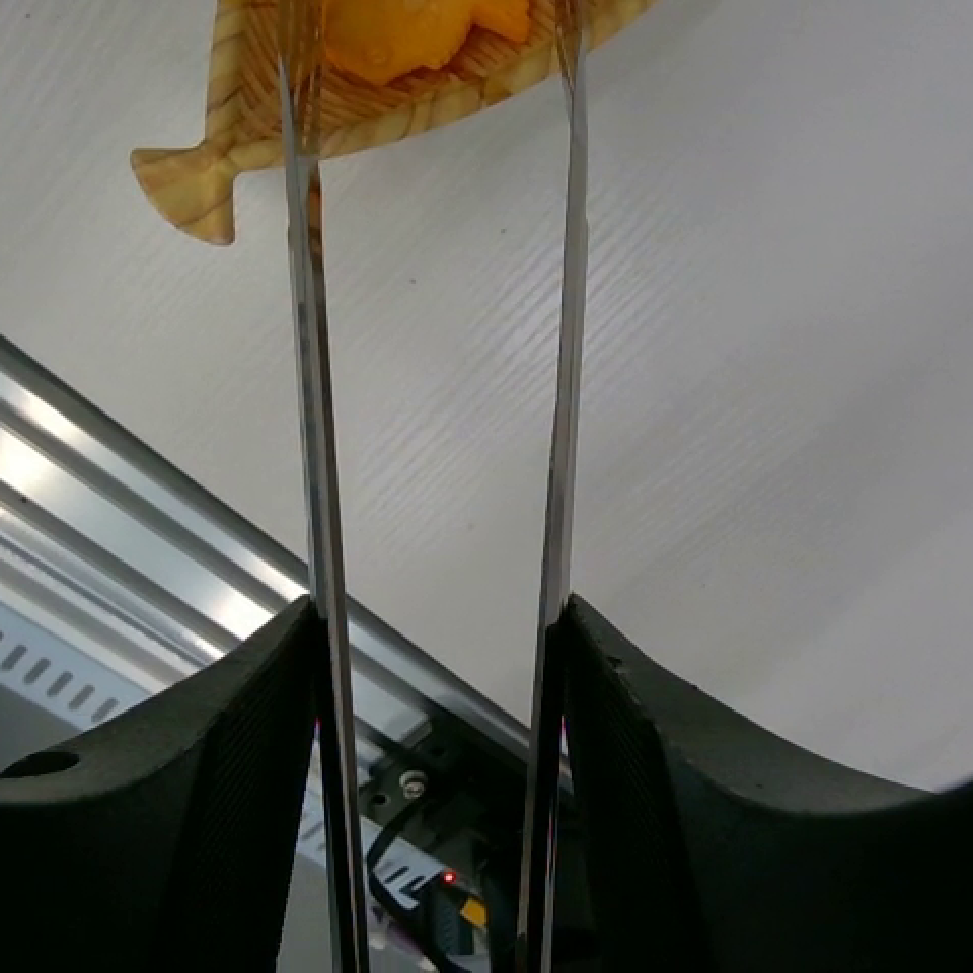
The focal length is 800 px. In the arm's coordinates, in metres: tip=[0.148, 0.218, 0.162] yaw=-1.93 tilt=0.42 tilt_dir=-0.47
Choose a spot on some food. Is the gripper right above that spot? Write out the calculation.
Food: at (382, 41)
Spot straight below the gripper: (421, 362)
Offset right in the image ≈ -0.011 m
Offset up in the image ≈ 0.100 m
Image right, in the arm's axes = (cos(yaw), sin(yaw)) = (cos(-1.93), sin(-1.93)) = (-0.352, -0.936)
Image up, in the arm's axes = (-sin(yaw), cos(yaw)) = (0.936, -0.352)
Move = offset right × image right + offset up × image up = -0.011 × (-0.352, -0.936) + 0.100 × (0.936, -0.352) = (0.097, -0.025) m
Target = tip + move = (0.148, 0.218) + (0.097, -0.025) = (0.245, 0.193) m
Distance to move = √(0.097² + (-0.025)²) = 0.100 m
Lined up (within 0.02 m)? 0.100 ≥ 0.02, so no
